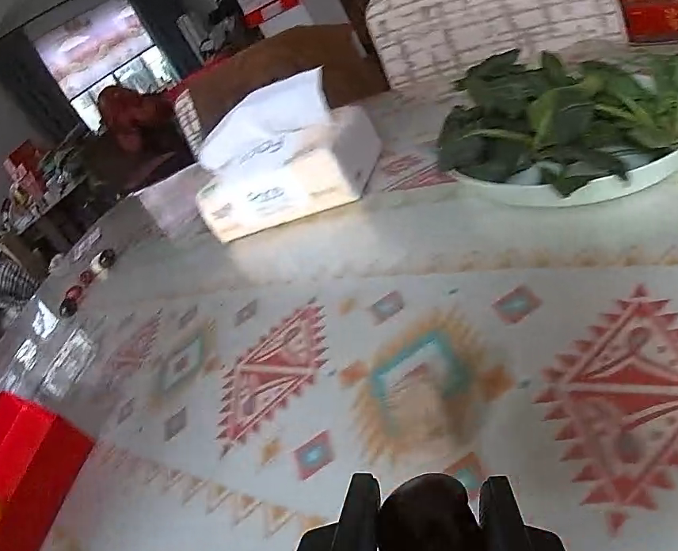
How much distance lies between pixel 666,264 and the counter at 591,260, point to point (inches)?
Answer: 1.4 inches
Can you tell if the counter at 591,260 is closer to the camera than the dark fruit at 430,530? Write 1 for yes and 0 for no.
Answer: 0
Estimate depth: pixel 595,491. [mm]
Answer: 127 millimeters
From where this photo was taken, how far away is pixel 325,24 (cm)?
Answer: 81.3 centimeters
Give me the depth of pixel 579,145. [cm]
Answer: 21.1 centimeters
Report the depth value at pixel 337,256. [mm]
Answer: 318 millimeters
